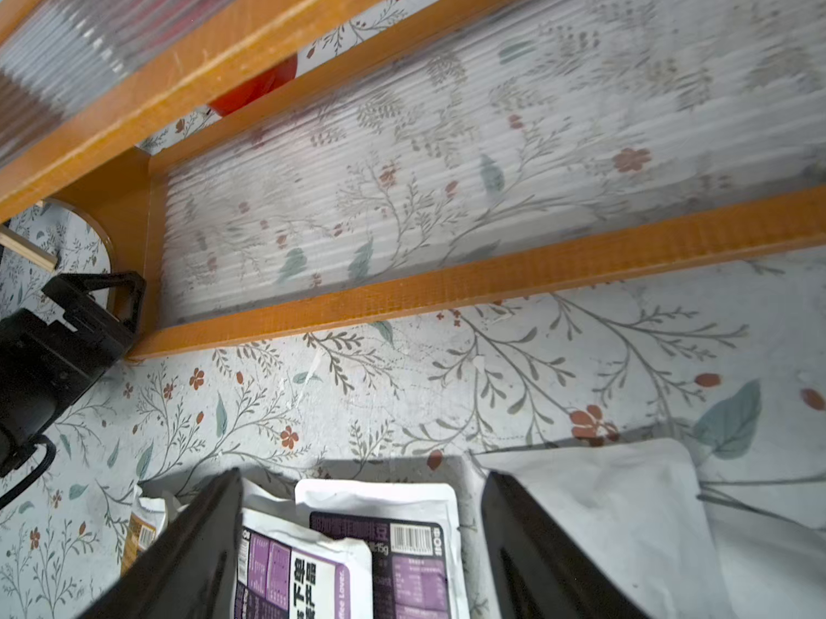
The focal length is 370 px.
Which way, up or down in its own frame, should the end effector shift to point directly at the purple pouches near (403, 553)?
Down.
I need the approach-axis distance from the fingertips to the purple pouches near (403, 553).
0.047 m.
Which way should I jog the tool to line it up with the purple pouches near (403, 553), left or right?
Right.
